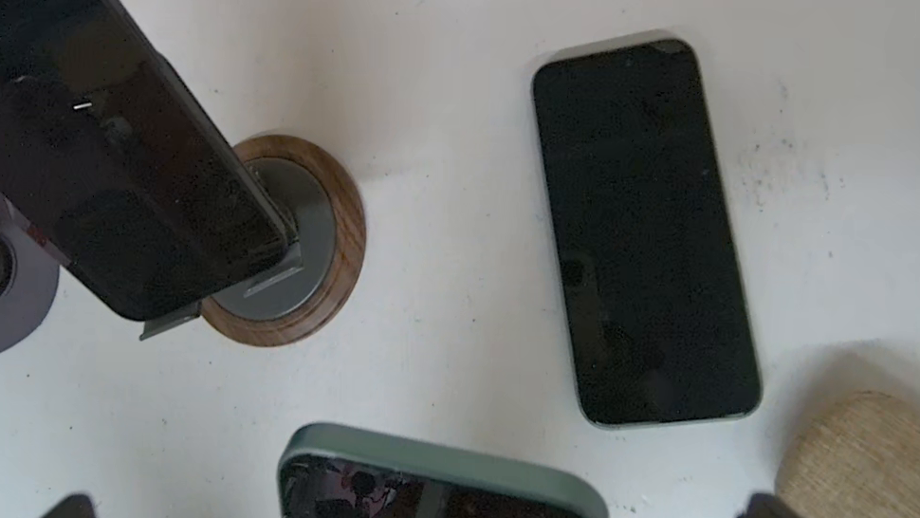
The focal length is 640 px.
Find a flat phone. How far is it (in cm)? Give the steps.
Location: (643, 236)
Edges: (556, 255), (729, 222)
Span in pixels = √((729 - 556)² + (255 - 222)²) = 176 px
True span ≈ 7.0 cm
Distance = focal length · true span / span in pixels = 640 · 7.0 / 176 = 25.5 cm
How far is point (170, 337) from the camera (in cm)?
30.8
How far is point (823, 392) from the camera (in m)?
0.246
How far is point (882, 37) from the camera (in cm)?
26.4
